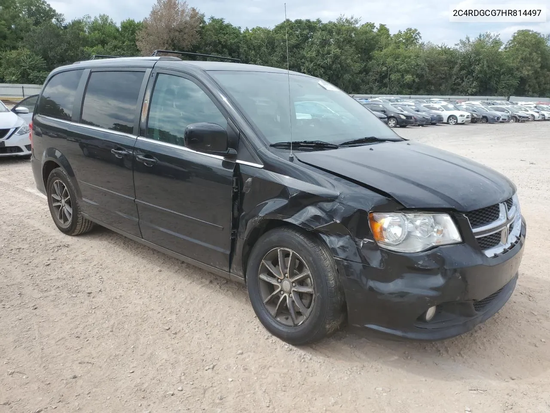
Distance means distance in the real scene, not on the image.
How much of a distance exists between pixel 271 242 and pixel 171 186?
41.4 inches

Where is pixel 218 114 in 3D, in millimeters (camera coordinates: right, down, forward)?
(-407, -664, 3289)

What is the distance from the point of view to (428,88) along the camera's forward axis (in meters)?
71.1

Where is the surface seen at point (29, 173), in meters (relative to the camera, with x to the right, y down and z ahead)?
(-4.70, -0.64, 8.73)

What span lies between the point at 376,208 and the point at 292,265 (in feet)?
2.23

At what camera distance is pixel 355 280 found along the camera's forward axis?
102 inches

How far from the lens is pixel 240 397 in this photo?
8.29 feet

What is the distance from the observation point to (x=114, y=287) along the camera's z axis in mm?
3867

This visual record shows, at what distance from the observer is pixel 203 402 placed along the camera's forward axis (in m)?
2.48

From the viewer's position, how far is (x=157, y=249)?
3.91 m

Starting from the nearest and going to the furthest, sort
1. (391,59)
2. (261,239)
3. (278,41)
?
(261,239)
(278,41)
(391,59)

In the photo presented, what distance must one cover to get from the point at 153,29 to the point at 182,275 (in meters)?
58.7

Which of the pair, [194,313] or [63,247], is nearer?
[194,313]

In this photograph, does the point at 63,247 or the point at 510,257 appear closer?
the point at 510,257

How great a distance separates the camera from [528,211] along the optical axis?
6.36 metres

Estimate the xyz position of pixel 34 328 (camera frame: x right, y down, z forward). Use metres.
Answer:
(-1.70, 0.86, 3.21)

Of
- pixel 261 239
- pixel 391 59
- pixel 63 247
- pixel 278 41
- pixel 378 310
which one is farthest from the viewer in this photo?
pixel 391 59

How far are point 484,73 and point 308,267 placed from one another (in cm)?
7672

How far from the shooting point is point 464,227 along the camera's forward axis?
257 centimetres

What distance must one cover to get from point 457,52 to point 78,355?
7952 cm

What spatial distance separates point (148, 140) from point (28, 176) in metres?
5.89

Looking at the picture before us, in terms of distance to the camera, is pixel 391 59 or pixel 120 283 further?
pixel 391 59

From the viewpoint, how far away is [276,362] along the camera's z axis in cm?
284
